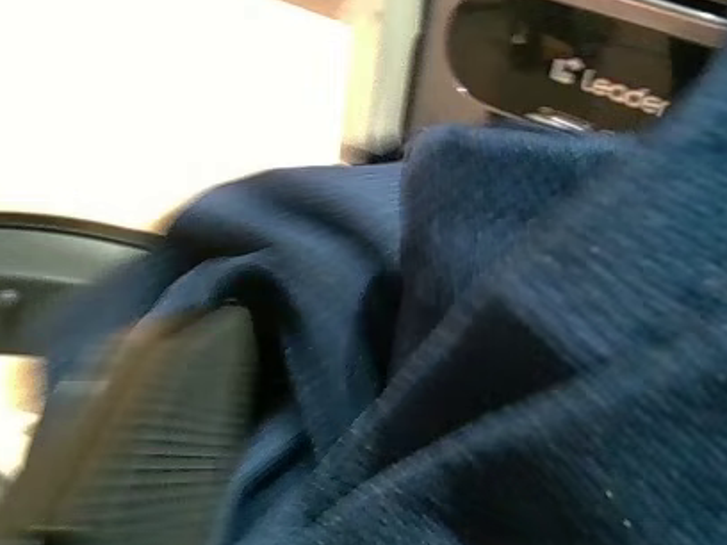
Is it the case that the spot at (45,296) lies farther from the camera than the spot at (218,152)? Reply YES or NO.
NO
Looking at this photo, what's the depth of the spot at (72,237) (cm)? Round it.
28 centimeters
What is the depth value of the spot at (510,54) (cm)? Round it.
29 centimeters
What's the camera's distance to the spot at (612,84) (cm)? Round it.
27 centimeters
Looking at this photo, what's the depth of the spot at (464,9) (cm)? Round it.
29 centimeters
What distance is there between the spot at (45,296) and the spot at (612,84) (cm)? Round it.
23 centimeters
